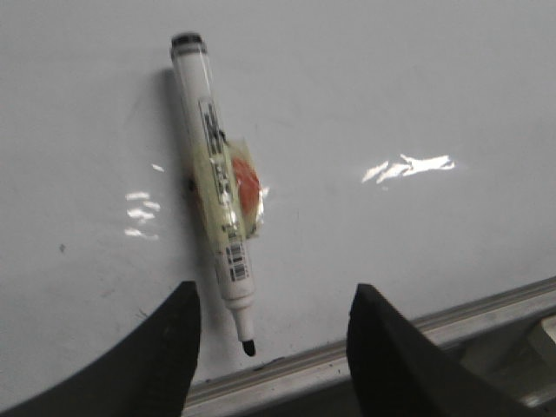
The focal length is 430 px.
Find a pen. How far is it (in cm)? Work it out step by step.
Position in the image: (211, 161)
Edges: (182, 34), (254, 354)
Apparent size = sqrt((254 - 182)^2 + (354 - 34)^2) = 328 px
True size ≈ 13.8 cm
Depth = focal length * true size / apparent size = 430 * 13.8 / 328 = 18.1 cm
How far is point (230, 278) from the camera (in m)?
0.176
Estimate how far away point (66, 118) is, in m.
0.175
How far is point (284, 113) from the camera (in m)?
0.212
